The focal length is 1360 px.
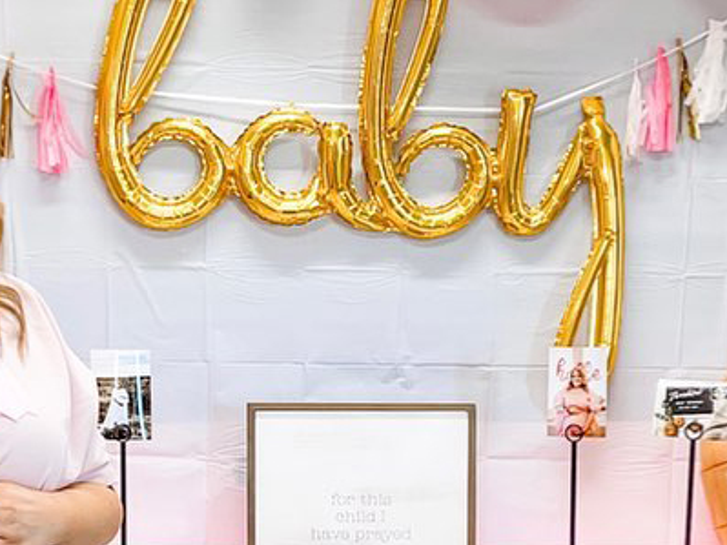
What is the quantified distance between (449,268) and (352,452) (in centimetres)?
42

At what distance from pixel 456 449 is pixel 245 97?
0.82 meters

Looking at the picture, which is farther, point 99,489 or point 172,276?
point 172,276

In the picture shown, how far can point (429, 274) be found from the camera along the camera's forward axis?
279 cm

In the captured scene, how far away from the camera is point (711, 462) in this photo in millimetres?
2803

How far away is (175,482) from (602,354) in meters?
0.90

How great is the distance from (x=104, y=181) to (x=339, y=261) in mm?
500

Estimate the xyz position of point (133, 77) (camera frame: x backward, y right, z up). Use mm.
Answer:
(-2691, -458, 388)

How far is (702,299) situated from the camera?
2.82m

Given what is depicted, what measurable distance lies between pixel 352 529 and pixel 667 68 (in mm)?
1121

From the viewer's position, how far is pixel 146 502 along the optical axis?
2.77 metres

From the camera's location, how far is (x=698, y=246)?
281 cm

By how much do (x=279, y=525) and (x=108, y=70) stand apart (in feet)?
3.14

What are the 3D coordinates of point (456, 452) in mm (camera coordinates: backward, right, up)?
(-2716, 185, -360)

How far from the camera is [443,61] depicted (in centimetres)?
277

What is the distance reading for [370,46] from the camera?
2.70 metres

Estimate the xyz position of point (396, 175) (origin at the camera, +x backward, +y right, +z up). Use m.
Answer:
(-2.75, 0.07, 0.20)

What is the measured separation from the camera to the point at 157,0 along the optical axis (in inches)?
106

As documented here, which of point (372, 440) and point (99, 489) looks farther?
point (372, 440)

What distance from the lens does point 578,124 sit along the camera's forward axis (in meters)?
2.79

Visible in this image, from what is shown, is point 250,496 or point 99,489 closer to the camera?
point 99,489
